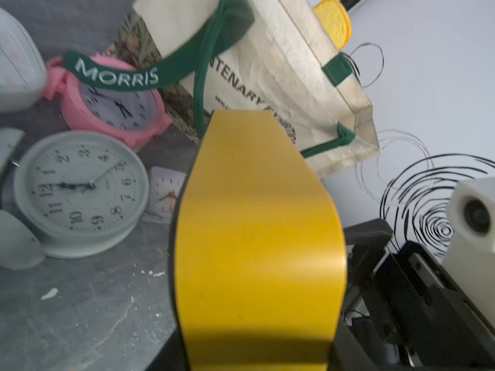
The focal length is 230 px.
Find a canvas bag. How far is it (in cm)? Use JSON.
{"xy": [283, 70], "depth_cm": 22.2}
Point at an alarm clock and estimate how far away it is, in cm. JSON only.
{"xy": [126, 115], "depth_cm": 28.6}
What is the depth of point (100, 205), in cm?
21.9
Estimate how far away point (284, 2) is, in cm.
32.7
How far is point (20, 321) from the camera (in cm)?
18.8
